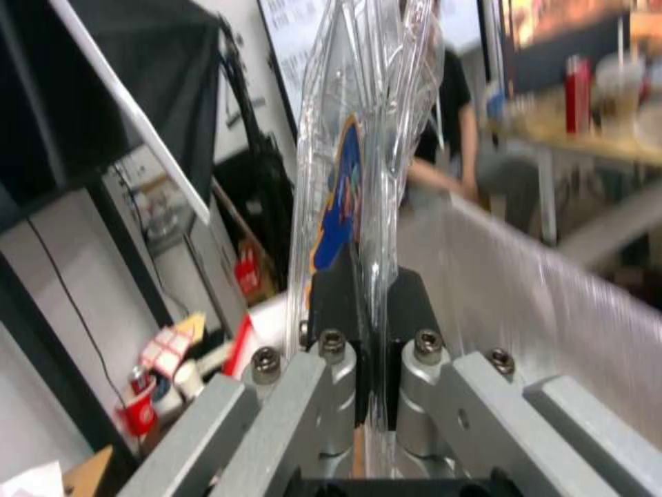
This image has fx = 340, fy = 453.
The point at (104, 357) is how far from the camera? ~957 millimeters
Distance, the point at (116, 230) to the point at (45, 364)? ~512 millimeters
Depth ordering question: the point at (465, 130) in front of the point at (116, 230) relative to the camera? No
Pick the nearer of the point at (139, 271) and the point at (146, 227). The point at (139, 271)
I need to know which of the point at (355, 251) and the point at (45, 364) is farther from the camera. The point at (45, 364)
